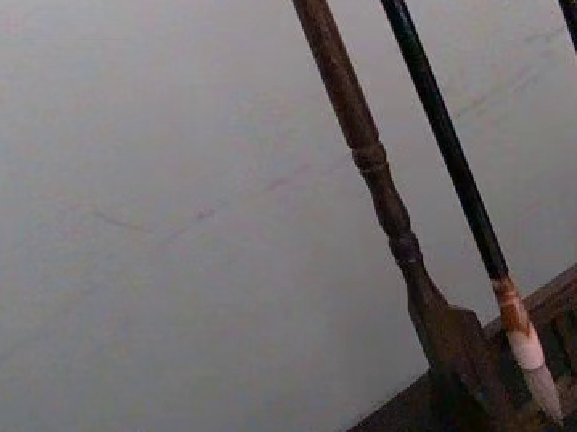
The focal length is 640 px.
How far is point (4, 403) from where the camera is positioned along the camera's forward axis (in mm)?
378

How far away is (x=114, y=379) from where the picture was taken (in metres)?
0.392

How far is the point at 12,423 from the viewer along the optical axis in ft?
1.252

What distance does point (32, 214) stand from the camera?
1.172 feet

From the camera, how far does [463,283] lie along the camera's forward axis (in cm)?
44.4

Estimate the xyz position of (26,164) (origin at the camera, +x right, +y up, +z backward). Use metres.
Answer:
(-0.141, 0.028, -0.350)

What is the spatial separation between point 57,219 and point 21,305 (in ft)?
0.172

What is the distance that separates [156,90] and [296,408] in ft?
0.733

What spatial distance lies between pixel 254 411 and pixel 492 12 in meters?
0.306

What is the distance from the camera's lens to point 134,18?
13.63 inches

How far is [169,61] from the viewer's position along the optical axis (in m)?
0.357

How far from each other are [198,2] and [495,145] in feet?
0.730

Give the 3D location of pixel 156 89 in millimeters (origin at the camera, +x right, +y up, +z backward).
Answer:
(-74, 72, -359)

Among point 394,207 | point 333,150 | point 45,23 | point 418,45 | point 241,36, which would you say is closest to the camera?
point 418,45

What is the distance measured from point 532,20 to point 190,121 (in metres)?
0.245

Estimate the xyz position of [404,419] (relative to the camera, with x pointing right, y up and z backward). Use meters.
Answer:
(0.068, -0.118, -0.374)

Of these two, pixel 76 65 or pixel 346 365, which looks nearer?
pixel 76 65

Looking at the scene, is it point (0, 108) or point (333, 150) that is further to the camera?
point (333, 150)

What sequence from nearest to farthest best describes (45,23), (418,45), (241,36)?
1. (418,45)
2. (45,23)
3. (241,36)

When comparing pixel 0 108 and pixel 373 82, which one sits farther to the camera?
pixel 373 82

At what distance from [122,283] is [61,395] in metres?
0.074

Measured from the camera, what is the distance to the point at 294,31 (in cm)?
37.4

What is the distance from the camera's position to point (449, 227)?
1.426ft
